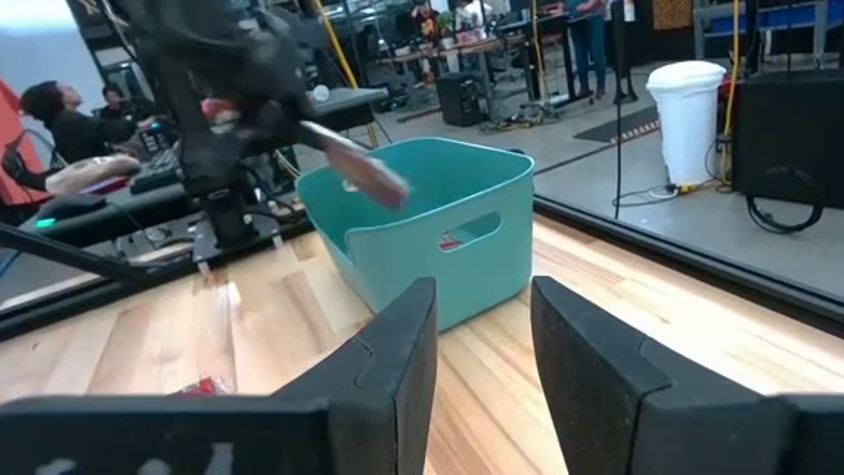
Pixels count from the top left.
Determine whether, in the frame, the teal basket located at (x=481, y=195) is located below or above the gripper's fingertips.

In the frame, the teal basket located at (x=481, y=195) is above the gripper's fingertips.

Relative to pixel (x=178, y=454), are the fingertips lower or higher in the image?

The fingertips are higher in the image.

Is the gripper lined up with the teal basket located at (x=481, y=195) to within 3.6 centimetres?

no

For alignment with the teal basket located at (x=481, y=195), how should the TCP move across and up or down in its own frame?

The sideways and vertical offset from the gripper's axis to the teal basket located at (x=481, y=195) is 1.9 centimetres to the right and 6.7 centimetres down.

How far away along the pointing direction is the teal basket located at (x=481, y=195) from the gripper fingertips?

Along where the gripper points, the separation between its tips and the teal basket located at (x=481, y=195) is 26.9 centimetres.

